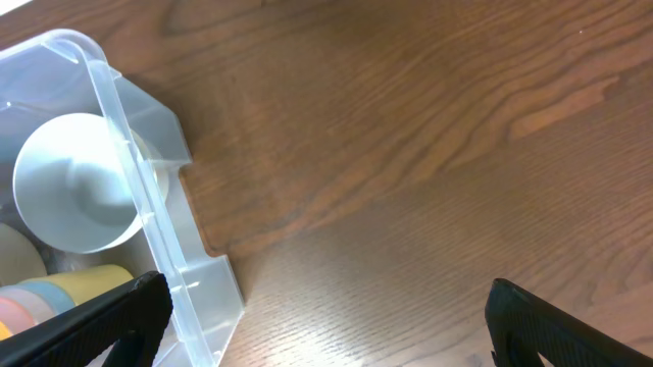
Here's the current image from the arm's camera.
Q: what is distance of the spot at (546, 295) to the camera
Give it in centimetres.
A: ~32.5 centimetres.
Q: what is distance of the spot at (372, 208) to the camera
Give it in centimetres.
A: ~33.6 centimetres.
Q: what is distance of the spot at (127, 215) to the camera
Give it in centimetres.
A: ~32.7 centimetres.
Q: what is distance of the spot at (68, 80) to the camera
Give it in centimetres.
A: ~26.2 centimetres.
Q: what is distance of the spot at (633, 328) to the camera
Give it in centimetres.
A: ~32.1 centimetres.
